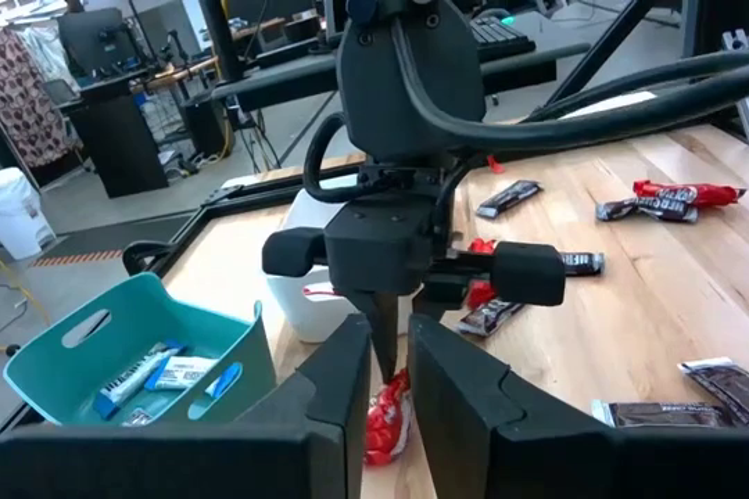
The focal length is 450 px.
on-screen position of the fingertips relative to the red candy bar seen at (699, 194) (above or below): below
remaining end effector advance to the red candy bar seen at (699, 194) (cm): 31
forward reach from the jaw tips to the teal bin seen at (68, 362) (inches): 10
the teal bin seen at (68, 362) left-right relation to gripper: left
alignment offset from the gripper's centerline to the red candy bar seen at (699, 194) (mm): right by 312, down by 33
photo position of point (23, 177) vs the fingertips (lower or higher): higher
